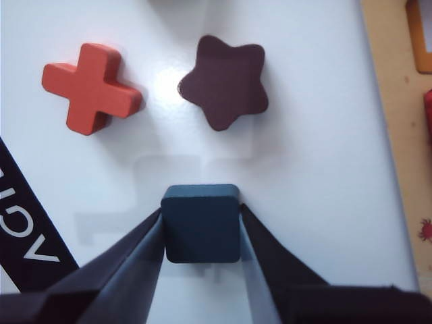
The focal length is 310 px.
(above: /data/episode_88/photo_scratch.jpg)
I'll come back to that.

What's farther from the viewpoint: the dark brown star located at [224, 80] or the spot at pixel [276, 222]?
spot at pixel [276, 222]
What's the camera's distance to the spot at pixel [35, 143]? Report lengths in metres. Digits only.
0.143
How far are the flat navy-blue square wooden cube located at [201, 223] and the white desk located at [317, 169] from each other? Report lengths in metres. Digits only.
0.056
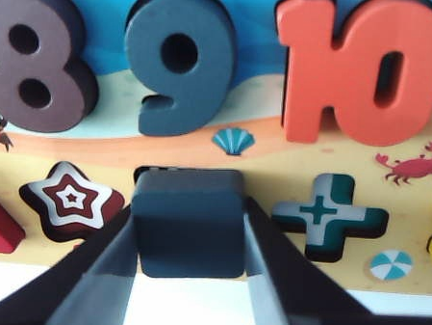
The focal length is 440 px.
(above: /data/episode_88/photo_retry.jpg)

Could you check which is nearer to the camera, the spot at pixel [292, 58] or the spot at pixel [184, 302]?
spot at pixel [292, 58]
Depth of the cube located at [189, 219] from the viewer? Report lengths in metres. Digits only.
0.122
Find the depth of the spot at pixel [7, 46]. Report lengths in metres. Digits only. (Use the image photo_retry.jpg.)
0.116
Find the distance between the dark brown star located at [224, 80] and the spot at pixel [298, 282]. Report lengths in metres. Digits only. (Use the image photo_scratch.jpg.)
0.074
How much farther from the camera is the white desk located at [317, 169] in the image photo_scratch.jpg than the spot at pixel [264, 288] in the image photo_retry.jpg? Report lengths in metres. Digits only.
0.053
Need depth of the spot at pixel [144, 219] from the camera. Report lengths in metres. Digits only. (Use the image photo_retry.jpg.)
0.123
